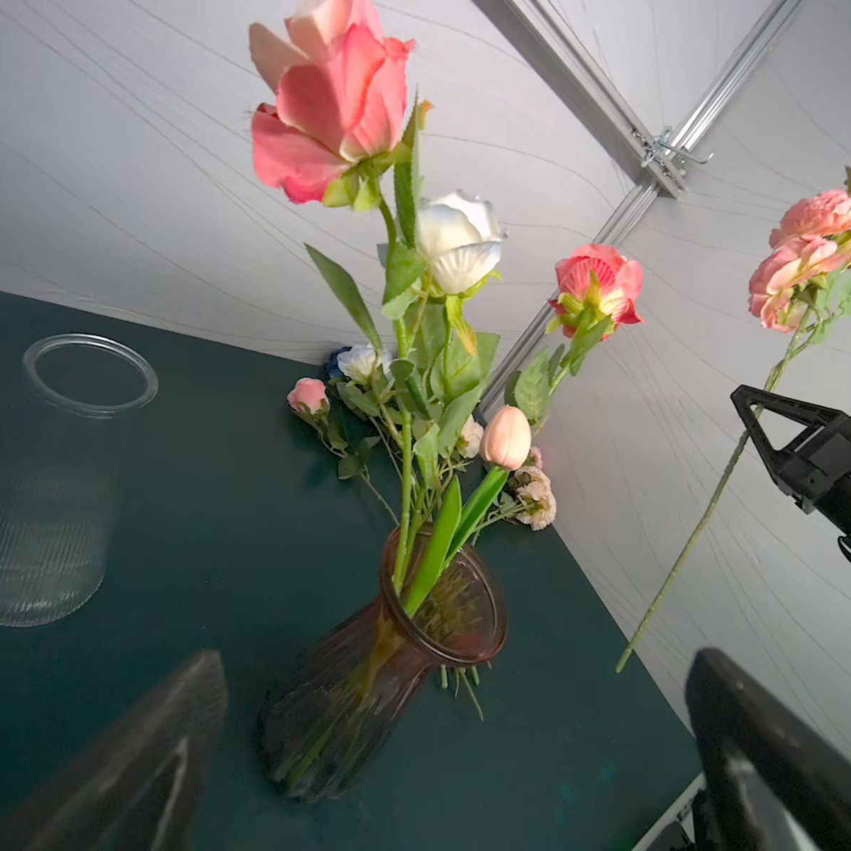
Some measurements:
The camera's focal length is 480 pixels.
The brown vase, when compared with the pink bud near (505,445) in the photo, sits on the left.
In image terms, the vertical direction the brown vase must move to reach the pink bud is up.
